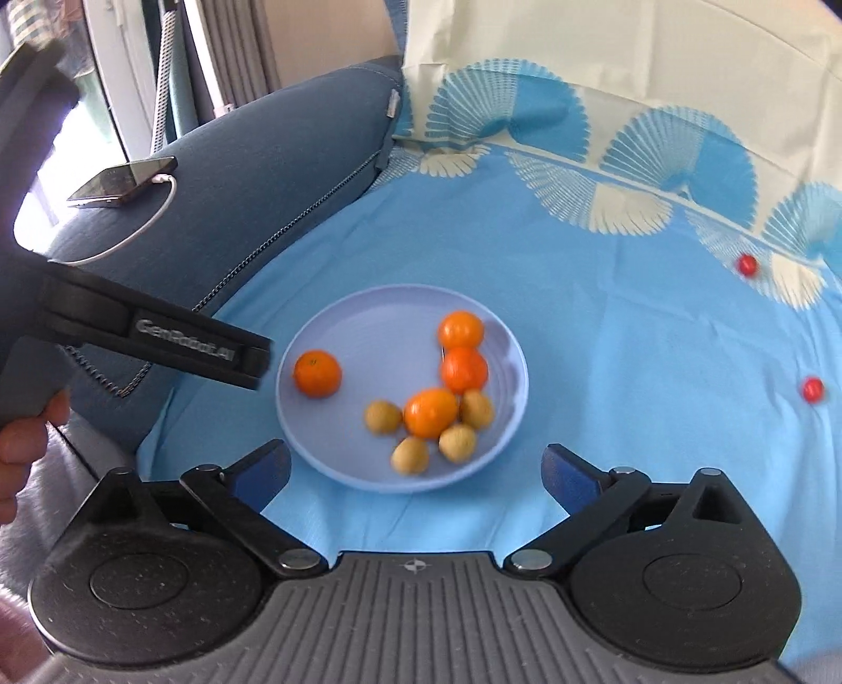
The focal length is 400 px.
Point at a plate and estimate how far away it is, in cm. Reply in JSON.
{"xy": [378, 333], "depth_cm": 34.5}
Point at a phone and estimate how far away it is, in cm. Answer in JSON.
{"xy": [112, 186], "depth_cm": 27.8}
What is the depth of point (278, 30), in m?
0.70
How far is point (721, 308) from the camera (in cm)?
35.2
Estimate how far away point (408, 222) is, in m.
0.46
